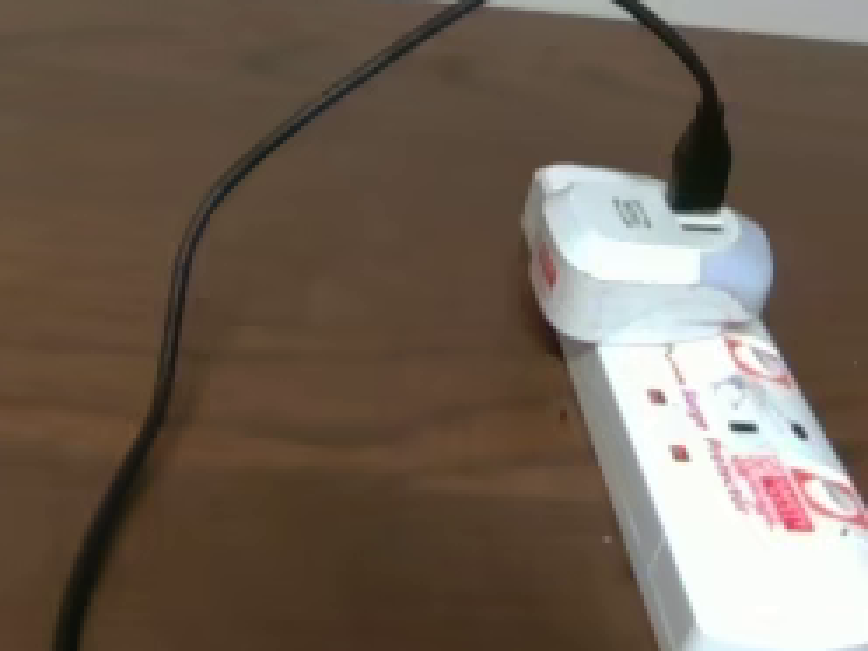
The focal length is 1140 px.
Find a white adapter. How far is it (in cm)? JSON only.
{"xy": [754, 537], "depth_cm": 28.7}
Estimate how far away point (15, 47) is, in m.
0.53
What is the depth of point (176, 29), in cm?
56.0
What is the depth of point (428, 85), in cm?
53.6
